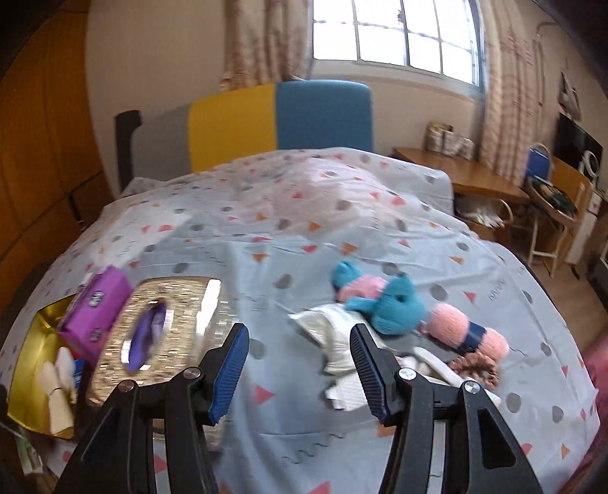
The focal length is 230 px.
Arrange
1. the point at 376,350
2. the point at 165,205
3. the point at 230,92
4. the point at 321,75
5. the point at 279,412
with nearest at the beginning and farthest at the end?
1. the point at 376,350
2. the point at 279,412
3. the point at 165,205
4. the point at 230,92
5. the point at 321,75

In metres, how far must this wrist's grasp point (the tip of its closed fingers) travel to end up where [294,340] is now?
0.17

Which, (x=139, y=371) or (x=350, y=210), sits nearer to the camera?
(x=139, y=371)

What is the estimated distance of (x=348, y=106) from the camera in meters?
0.74

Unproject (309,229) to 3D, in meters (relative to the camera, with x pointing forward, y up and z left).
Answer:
(0.464, 0.071, -0.023)

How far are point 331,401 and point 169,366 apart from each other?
0.17 m

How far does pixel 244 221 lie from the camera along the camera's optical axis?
0.56 meters

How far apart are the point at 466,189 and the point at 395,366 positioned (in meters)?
0.82

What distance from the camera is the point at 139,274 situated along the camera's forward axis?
1.309 ft

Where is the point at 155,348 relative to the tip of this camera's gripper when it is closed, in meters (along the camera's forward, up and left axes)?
(0.035, -0.035, 0.123)

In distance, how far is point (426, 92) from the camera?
83.9 centimetres

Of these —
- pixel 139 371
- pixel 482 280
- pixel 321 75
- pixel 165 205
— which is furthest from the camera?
pixel 321 75

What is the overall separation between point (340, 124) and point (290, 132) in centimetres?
19.5

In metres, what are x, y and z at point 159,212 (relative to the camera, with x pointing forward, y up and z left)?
(0.554, 0.145, 0.387)

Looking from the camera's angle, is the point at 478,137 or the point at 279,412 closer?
the point at 279,412

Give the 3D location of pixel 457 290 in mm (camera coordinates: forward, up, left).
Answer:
(320, -41, -263)

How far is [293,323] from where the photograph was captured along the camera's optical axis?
0.30 meters

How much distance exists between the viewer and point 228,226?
54.4 centimetres

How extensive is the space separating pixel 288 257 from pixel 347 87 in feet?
2.56

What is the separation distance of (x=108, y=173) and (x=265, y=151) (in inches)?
48.06

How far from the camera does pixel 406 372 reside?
74mm

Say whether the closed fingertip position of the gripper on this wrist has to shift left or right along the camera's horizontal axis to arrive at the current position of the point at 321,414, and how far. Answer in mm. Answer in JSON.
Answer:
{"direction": "right", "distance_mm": 23}

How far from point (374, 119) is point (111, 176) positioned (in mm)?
1673

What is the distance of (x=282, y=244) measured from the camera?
445mm

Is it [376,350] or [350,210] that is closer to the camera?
[376,350]

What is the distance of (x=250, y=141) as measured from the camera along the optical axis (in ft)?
2.66

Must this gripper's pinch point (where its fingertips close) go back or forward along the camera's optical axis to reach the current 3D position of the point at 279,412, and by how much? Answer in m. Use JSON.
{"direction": "forward", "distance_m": 0.084}
